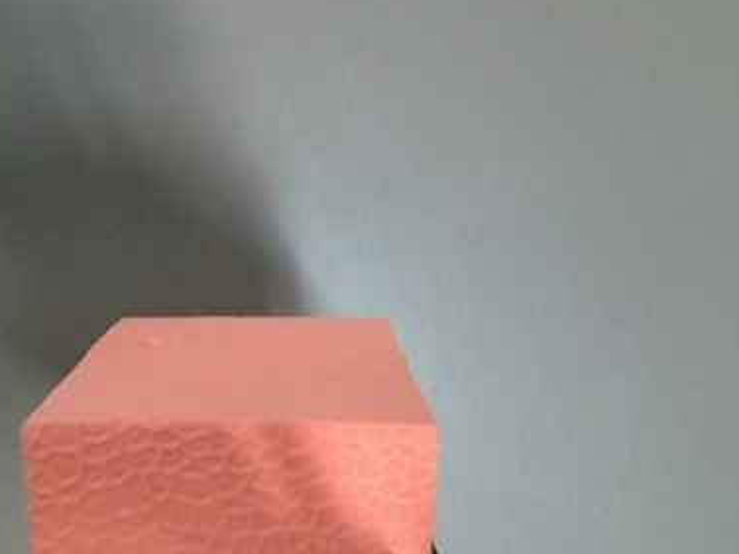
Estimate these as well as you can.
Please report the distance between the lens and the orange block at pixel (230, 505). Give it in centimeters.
10.6
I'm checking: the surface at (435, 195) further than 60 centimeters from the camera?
No
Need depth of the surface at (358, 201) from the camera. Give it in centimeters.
23.7
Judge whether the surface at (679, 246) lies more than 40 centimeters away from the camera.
No
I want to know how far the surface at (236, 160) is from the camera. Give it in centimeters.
22.8
